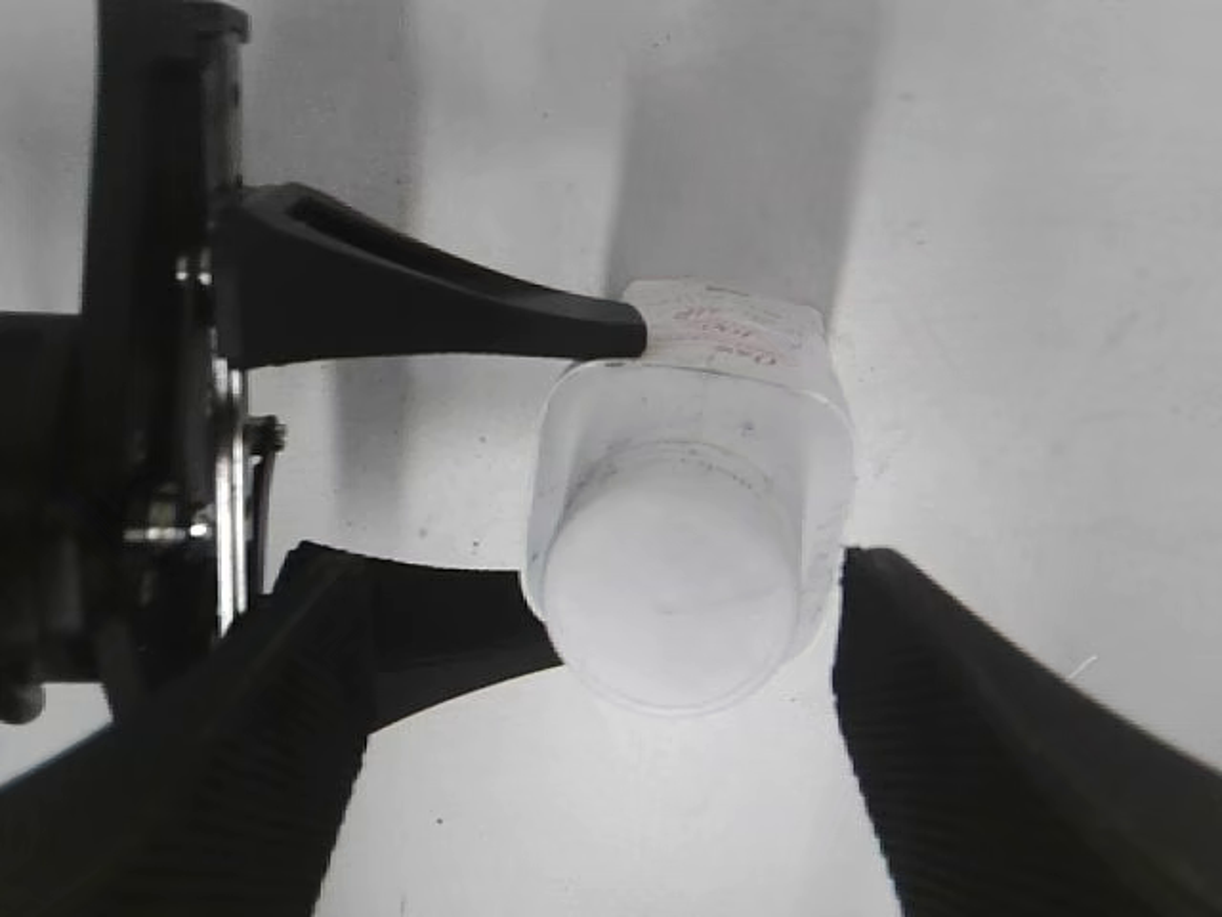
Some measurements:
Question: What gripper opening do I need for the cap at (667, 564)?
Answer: Approximately 3.6 centimetres

